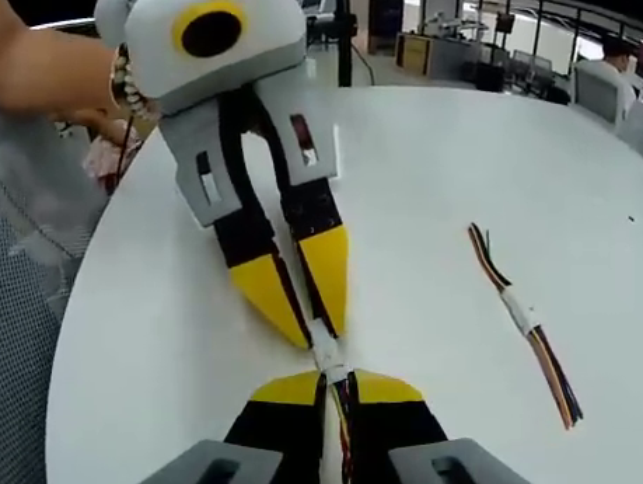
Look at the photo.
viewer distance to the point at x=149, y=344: 14.5 centimetres
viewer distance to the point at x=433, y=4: 419.0 centimetres
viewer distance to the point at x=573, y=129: 46.5 centimetres
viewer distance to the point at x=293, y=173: 12.6 centimetres
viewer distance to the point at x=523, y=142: 35.3 centimetres
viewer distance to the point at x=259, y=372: 13.5 centimetres
